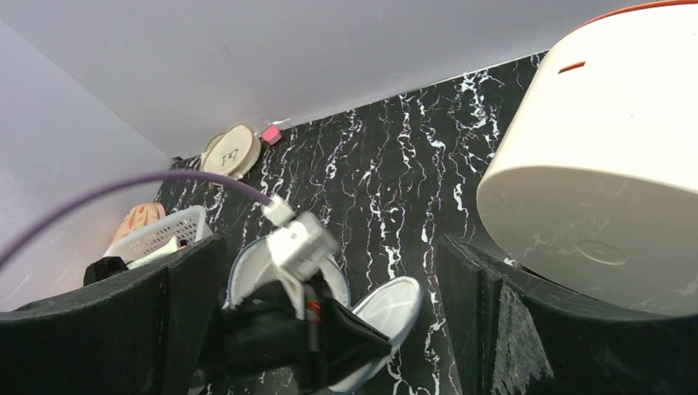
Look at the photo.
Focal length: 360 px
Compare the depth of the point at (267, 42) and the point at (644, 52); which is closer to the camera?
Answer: The nearer one is the point at (644, 52).
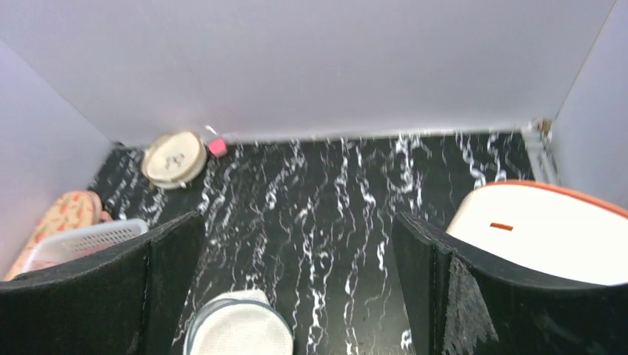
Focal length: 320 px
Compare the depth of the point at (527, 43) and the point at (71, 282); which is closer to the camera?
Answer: The nearer one is the point at (71, 282).
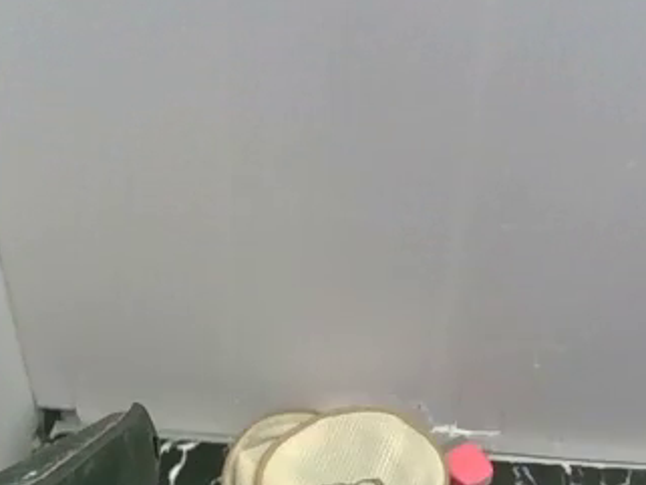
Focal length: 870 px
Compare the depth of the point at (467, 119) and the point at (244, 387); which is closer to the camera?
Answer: The nearer one is the point at (467, 119).
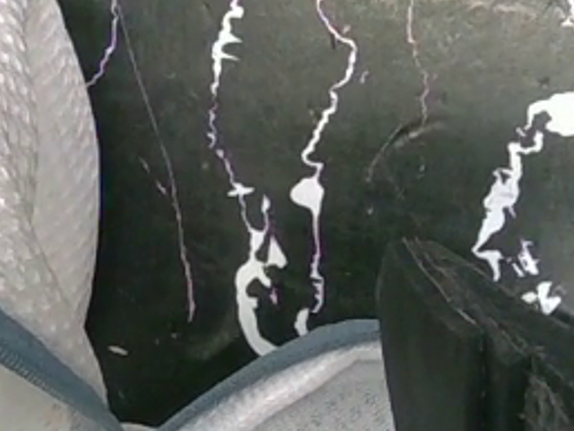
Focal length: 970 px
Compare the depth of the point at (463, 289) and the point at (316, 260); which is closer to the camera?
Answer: The nearer one is the point at (463, 289).
